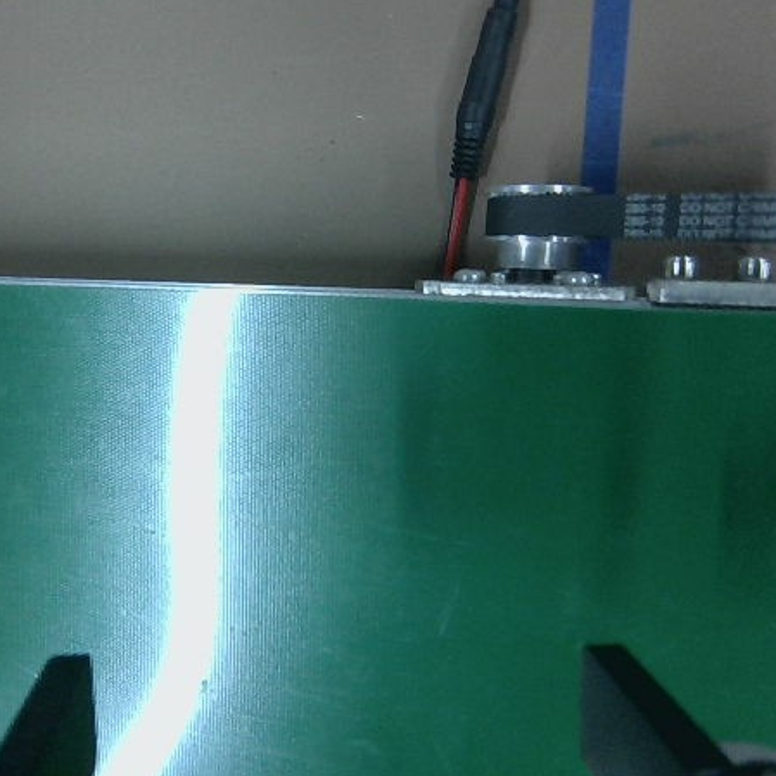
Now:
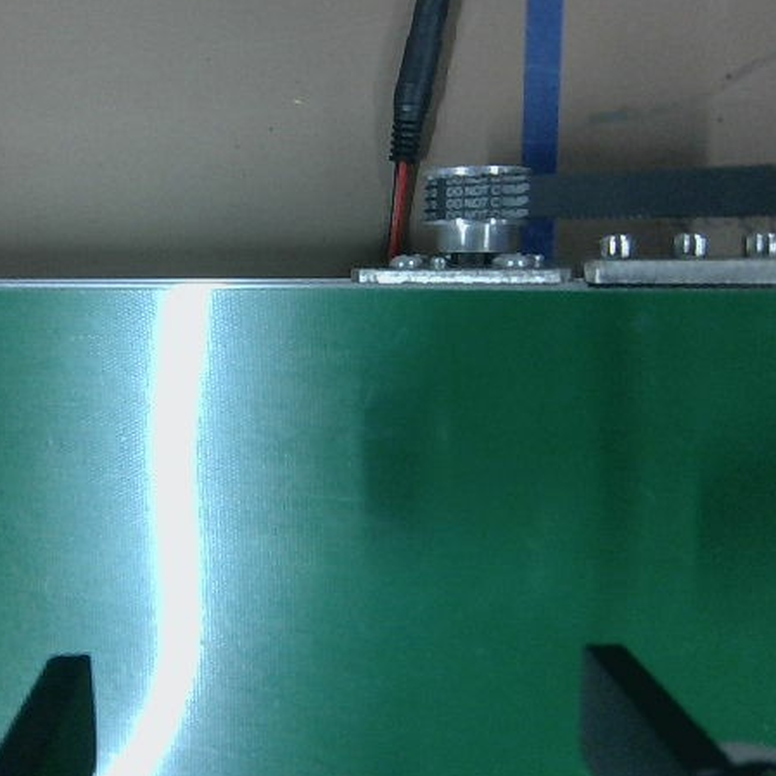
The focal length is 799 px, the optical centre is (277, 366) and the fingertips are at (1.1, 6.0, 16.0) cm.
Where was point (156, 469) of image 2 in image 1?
[174, 465]
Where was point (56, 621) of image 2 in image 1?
[64, 612]
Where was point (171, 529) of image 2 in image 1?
[189, 525]
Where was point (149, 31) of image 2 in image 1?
[218, 45]
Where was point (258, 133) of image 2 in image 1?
[319, 146]
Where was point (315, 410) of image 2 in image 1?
[345, 414]
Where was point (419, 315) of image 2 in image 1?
[478, 327]
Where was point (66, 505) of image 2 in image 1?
[81, 499]
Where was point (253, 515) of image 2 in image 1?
[274, 514]
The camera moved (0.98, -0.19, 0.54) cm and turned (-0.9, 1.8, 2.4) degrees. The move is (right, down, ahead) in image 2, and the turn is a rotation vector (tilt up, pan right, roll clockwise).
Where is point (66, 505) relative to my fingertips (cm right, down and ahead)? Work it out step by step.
Same point in image 1: (81, 499)
Lens distortion: small
With the camera's turn undone = (81, 499) rotated by (0.9, -1.8, -2.4) degrees = (60, 496)
Disparity in y = 496 - 505 = -9 px, too small to triangulate
Depth by eye: about 22.2 cm
Right of the camera = (x - centre x) * depth / focal length = (66 - 277) * 22.2 / 799 = -5.9 cm
Down from the camera = (y - centre y) * depth / focal length = (505 - 366) * 22.2 / 799 = 3.9 cm
From the fingertips = (right, down, depth) - fingertips = (-5.9, 3.9, 22.2) - (1.1, 6.0, 16.0) = (-7.0, -2.1, 6.2) cm
Would closing now pinch that exact spot? no
